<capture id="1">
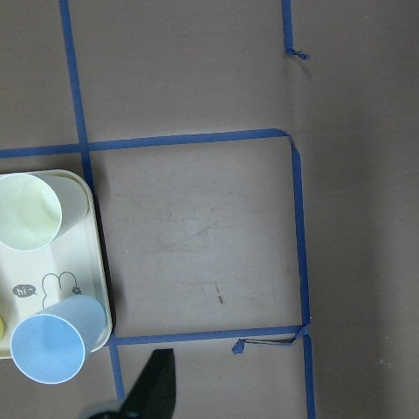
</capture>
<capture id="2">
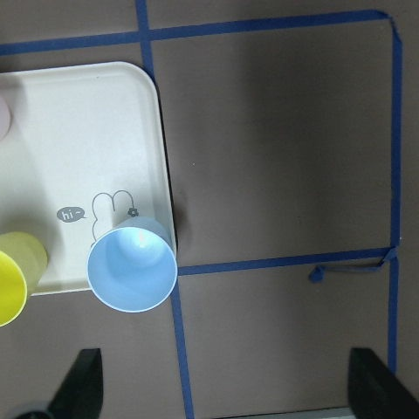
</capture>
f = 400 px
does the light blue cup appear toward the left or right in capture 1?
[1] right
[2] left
2

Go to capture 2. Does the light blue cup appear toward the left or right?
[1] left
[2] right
1

